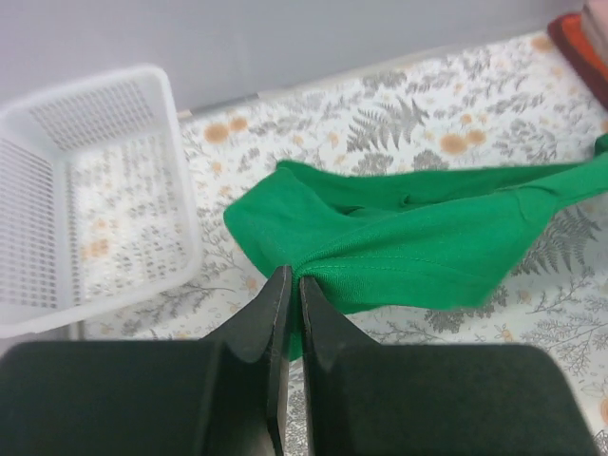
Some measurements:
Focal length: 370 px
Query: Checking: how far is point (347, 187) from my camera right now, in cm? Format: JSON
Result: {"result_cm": 54.0}
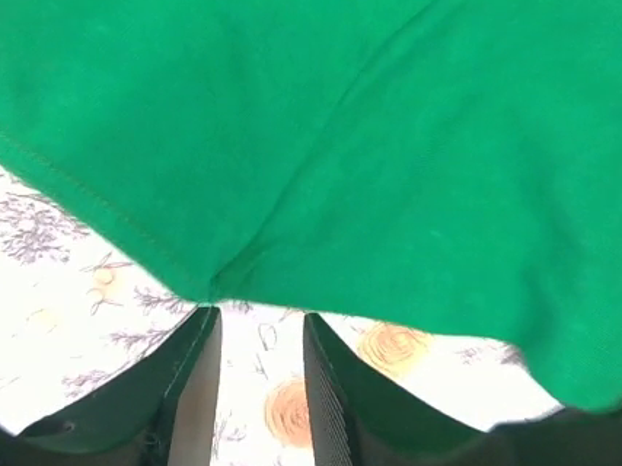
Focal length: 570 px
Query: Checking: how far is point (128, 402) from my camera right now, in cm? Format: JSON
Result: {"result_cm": 8.2}
